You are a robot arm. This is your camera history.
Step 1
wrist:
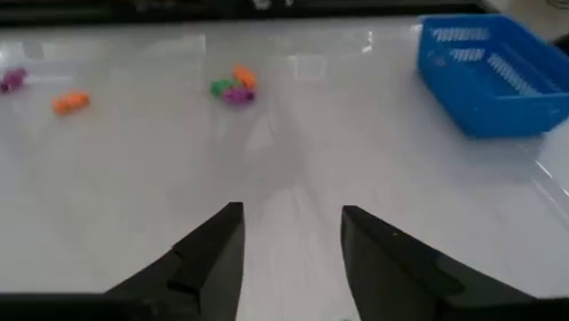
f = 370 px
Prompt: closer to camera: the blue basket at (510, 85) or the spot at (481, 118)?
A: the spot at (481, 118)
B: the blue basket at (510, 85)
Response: A: the spot at (481, 118)

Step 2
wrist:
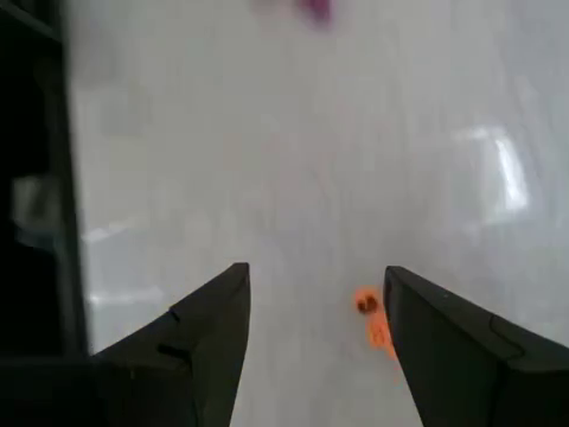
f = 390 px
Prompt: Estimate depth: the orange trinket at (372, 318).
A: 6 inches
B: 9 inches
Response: A: 6 inches

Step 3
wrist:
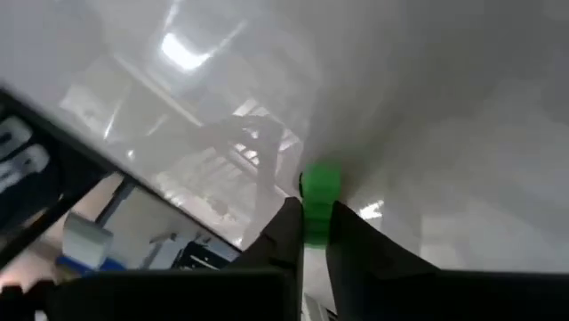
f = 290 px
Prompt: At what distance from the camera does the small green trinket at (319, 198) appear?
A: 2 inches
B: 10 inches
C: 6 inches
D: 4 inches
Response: D: 4 inches

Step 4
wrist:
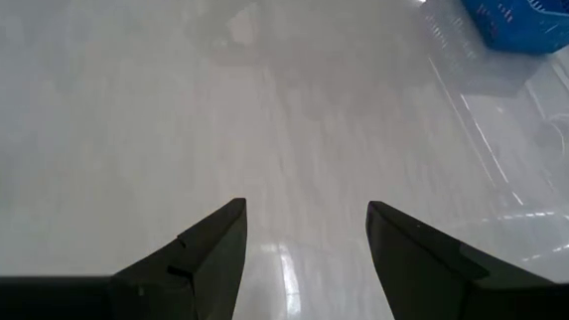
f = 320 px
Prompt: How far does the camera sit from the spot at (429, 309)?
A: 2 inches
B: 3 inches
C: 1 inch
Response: B: 3 inches

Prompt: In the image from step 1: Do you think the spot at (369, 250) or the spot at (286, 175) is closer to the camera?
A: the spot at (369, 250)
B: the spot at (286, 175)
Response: A: the spot at (369, 250)

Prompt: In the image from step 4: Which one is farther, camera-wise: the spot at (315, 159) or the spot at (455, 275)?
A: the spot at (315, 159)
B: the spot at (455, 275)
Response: A: the spot at (315, 159)

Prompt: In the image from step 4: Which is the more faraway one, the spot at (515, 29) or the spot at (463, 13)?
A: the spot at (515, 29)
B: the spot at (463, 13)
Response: B: the spot at (463, 13)

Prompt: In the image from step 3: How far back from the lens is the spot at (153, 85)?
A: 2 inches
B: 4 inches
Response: B: 4 inches

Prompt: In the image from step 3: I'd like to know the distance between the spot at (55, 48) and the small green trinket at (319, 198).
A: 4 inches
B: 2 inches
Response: A: 4 inches

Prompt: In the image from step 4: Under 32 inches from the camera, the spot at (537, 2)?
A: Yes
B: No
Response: A: Yes

